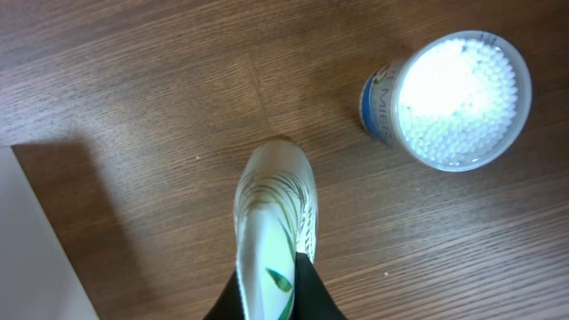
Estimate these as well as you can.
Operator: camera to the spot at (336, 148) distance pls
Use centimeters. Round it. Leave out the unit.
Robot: 25
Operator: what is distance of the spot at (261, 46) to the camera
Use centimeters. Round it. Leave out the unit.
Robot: 24
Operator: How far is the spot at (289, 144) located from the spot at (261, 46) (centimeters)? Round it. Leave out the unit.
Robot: 8
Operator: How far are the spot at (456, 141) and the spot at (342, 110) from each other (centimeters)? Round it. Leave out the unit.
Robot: 10
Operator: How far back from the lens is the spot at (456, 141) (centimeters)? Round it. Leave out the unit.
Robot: 17
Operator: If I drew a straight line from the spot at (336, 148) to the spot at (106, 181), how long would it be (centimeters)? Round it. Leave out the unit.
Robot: 21
